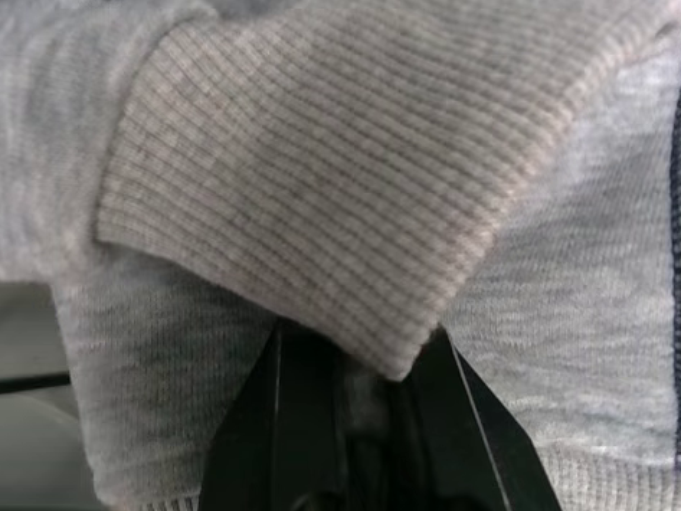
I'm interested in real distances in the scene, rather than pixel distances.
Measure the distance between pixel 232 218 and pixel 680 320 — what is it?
0.217 ft

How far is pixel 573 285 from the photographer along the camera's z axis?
0.085 metres

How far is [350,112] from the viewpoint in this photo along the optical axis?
6.4 cm

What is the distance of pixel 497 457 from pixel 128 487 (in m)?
0.052

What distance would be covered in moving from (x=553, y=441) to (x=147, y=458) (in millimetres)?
61

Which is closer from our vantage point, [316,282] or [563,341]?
[316,282]

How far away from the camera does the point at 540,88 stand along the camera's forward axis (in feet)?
0.199

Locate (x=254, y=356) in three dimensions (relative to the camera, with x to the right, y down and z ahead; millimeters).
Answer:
(-13, 15, 82)

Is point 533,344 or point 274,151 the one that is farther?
point 533,344

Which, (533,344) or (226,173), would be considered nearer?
(226,173)

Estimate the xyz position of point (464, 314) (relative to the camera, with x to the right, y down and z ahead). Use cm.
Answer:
(1.9, 0.9, 8.7)

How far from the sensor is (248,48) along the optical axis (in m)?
0.069

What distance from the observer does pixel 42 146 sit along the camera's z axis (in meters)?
0.070

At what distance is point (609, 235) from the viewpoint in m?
0.086

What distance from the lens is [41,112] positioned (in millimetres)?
70

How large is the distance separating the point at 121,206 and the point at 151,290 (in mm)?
15

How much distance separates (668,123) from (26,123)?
0.306ft

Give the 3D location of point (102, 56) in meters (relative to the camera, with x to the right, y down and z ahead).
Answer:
(-0.030, -0.025, 0.070)

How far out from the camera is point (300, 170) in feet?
0.211

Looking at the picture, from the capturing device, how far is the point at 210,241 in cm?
6.8
